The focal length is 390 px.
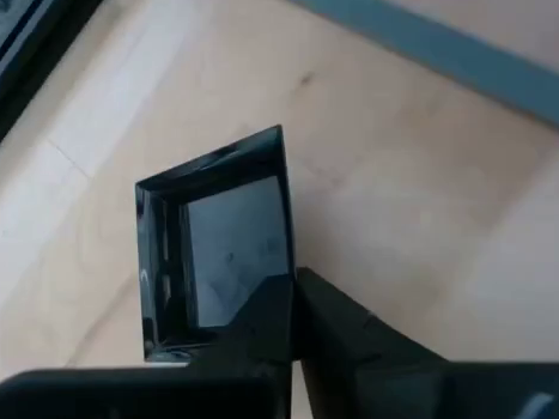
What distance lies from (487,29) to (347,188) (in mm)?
64

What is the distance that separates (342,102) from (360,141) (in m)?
0.016

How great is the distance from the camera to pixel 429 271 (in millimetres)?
112

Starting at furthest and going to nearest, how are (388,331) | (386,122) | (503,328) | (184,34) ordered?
1. (184,34)
2. (386,122)
3. (503,328)
4. (388,331)

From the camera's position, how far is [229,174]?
119 mm

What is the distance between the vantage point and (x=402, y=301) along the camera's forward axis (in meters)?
0.112

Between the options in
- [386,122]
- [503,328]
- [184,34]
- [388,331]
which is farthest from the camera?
[184,34]

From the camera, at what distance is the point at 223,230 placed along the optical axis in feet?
0.401

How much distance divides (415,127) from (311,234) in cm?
4.6

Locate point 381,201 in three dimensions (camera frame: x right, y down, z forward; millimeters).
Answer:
(31, -2, 120)

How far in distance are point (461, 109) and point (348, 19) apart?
51 mm

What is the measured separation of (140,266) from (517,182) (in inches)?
4.44

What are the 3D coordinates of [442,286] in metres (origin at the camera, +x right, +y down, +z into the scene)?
(0.045, 0.021, 0.110)

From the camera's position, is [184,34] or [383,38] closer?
[383,38]

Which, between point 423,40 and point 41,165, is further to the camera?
point 41,165

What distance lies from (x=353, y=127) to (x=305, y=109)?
0.018 metres

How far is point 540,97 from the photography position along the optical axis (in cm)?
11.4

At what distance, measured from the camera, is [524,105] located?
11.5 centimetres

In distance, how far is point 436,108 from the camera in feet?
0.401

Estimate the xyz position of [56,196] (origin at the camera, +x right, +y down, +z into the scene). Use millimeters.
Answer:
(-97, -5, 161)

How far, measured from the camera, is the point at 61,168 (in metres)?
0.163

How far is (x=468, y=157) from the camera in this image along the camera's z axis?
116 mm

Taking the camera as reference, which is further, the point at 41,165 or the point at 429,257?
the point at 41,165
